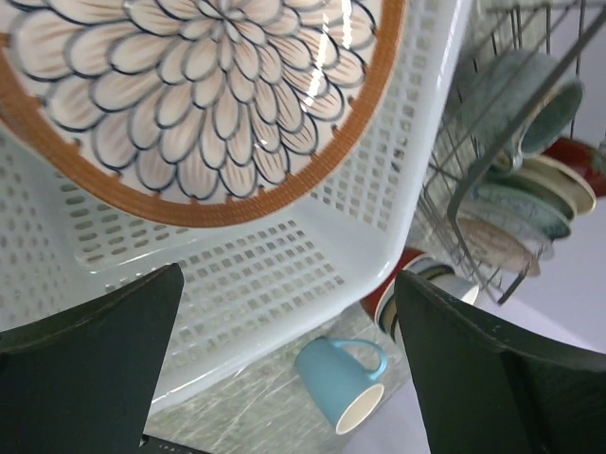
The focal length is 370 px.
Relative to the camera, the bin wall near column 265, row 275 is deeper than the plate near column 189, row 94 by 0.102 m.
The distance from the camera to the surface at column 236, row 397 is 0.475 m.
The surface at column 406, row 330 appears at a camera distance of 0.129 m.
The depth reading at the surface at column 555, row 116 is 0.377 m.
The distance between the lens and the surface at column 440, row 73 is 0.227 m.
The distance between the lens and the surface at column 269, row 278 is 0.291 m.
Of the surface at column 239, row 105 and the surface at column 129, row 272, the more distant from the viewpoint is the surface at column 129, row 272.
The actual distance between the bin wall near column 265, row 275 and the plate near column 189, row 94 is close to 0.150 m.
